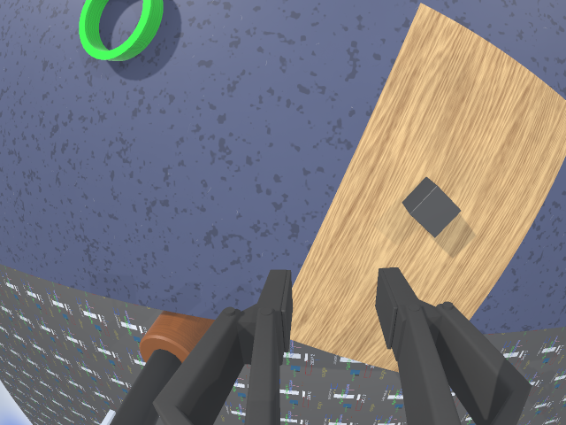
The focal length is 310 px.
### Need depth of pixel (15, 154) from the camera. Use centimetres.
I'd say 33.3 centimetres.

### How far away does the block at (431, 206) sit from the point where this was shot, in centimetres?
I'd say 24.2 centimetres.

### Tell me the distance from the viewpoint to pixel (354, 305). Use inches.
I'd estimate 12.7 inches.

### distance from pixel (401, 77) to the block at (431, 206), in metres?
About 0.115 metres.

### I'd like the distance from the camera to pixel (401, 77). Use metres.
I'd say 0.242 metres.

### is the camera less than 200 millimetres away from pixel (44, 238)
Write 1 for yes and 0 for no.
0

